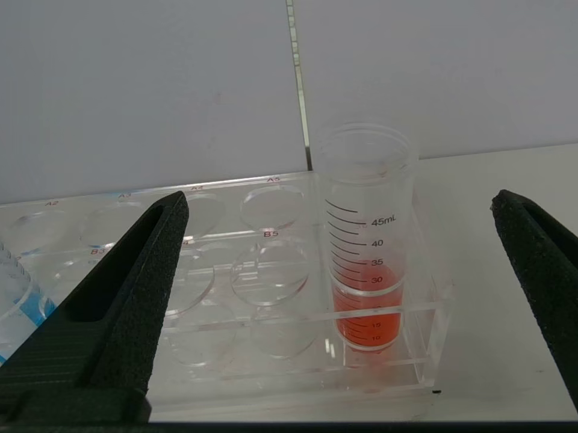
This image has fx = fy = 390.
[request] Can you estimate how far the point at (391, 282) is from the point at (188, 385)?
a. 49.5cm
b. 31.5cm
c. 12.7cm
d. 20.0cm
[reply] c
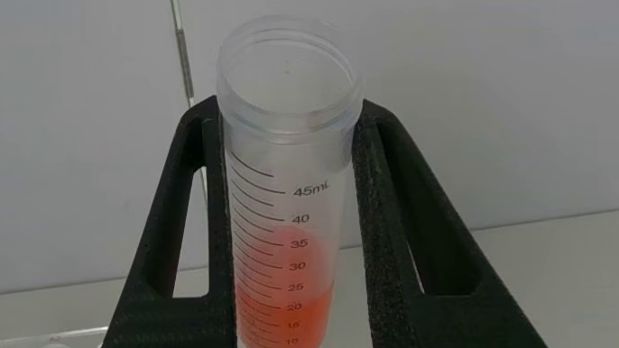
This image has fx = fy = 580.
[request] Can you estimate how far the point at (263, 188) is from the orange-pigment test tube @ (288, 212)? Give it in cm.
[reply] 0.9cm
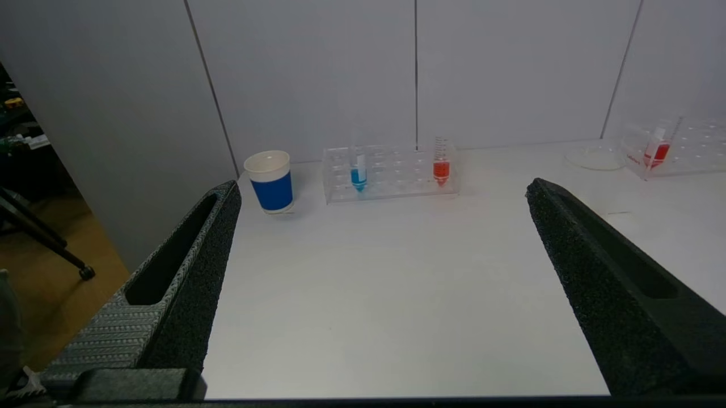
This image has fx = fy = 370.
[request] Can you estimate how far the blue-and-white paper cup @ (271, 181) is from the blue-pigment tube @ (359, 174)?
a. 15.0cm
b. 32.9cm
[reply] a
